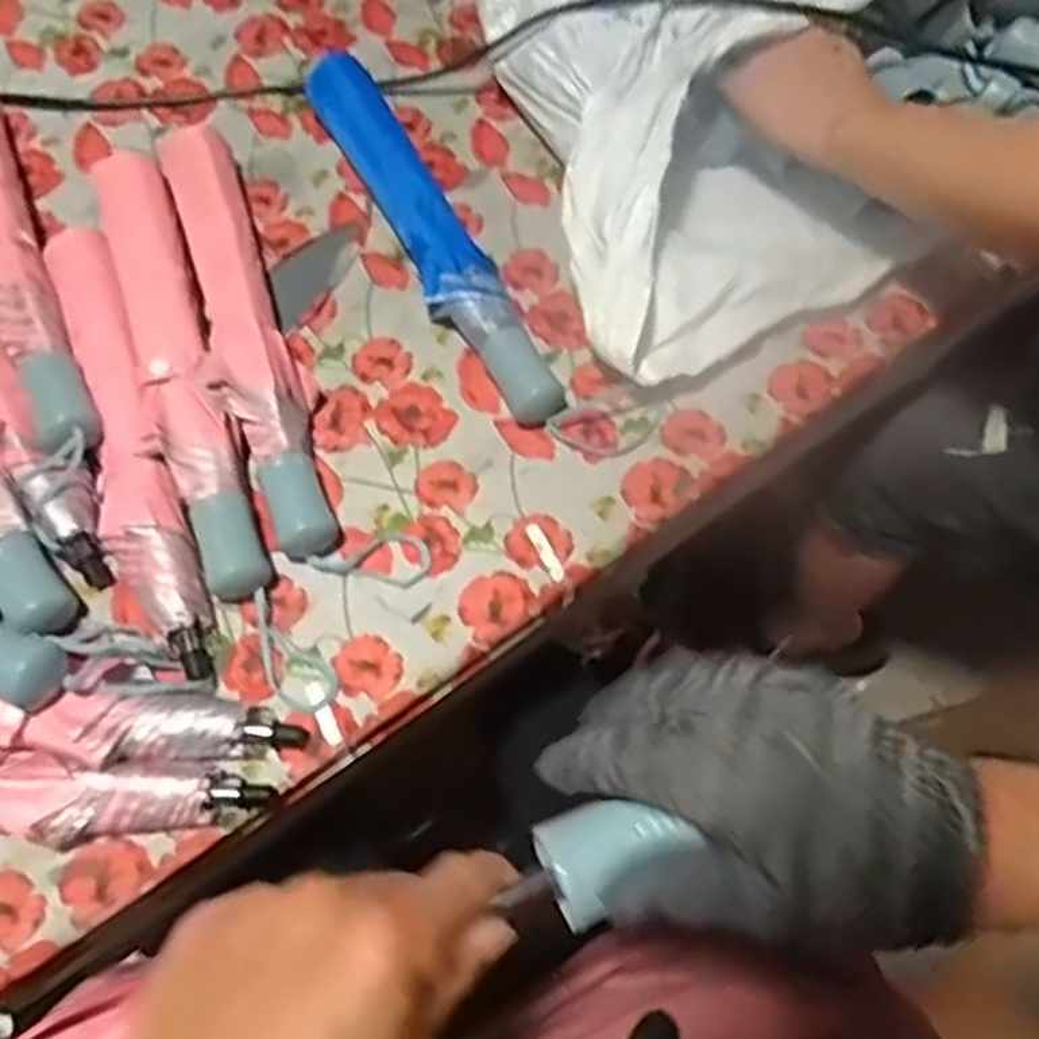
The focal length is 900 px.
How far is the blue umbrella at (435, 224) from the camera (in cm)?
65.3
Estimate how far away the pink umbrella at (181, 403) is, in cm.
60.5
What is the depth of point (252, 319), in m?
0.593
